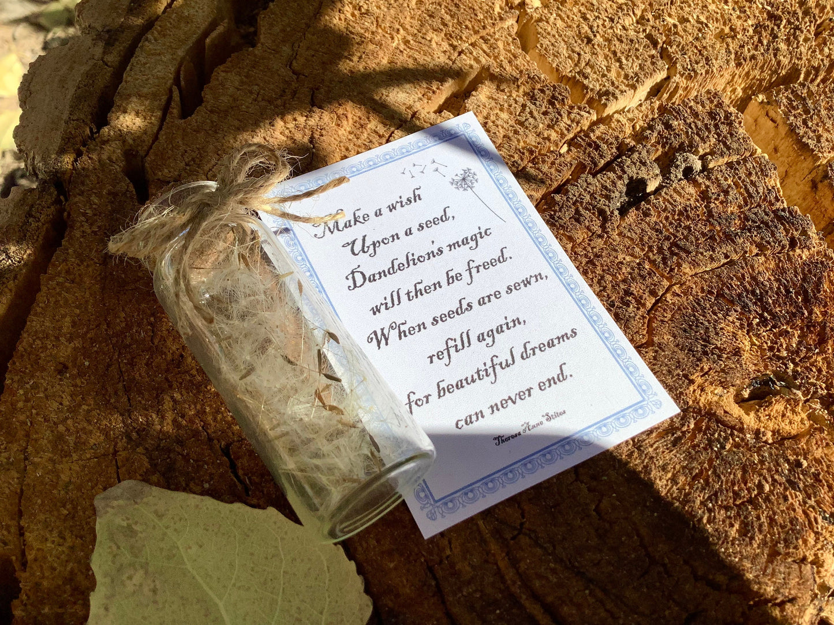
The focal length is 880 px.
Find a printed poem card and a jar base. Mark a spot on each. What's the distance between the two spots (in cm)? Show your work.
Printed poem card: at (468, 316), depth ≈ 16.6 cm
Jar base: at (375, 497), depth ≈ 15.2 cm
Offset in the image plane ≈ 3.5 cm
Depth offset = 16.6 - 15.2 = 1.4 cm
Distance = √(offset in the image plane² + depth offset²) = √(3.5² + 1.4²) = 3.8 cm
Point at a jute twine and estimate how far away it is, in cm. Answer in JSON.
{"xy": [214, 213], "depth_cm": 14.9}
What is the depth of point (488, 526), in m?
0.151
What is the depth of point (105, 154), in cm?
17.1
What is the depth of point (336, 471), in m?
0.148
